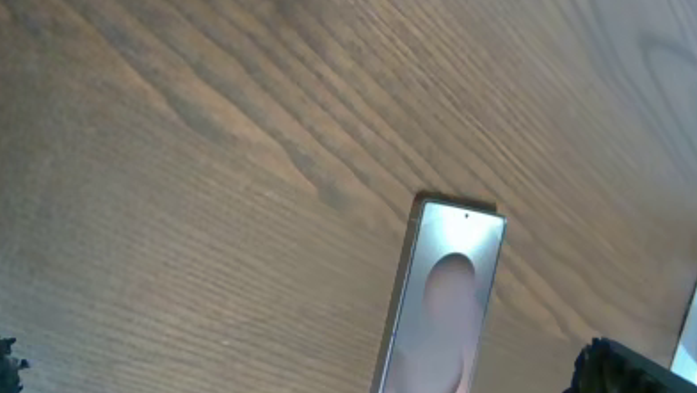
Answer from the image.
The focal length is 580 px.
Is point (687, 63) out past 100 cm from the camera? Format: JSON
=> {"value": false}
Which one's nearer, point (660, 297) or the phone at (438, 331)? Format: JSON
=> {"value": "phone at (438, 331)"}
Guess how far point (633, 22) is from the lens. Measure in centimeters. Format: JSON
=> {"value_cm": 47.2}
